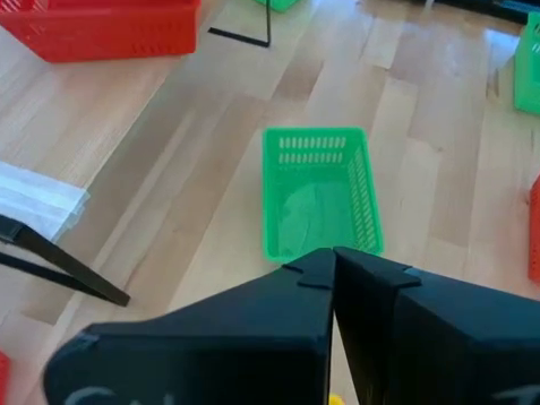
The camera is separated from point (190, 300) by 379 mm.
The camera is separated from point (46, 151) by 285 mm.
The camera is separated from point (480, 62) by 564 mm.
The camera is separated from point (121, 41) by 313 mm.
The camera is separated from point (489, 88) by 536 mm.
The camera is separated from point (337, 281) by 86 mm.
